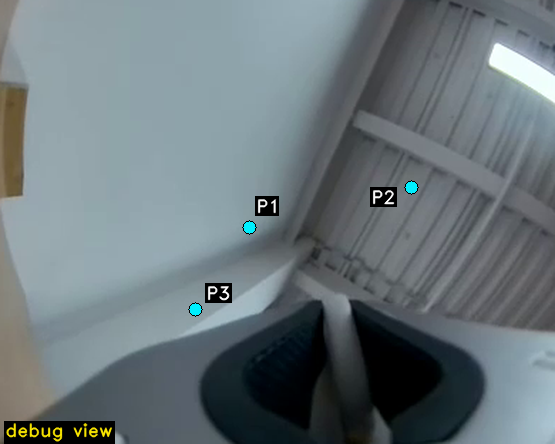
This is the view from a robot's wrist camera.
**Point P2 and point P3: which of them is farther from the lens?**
Point P2

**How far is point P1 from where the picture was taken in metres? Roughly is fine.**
1.5 meters

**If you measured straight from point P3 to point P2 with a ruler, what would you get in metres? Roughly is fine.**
1.9 meters

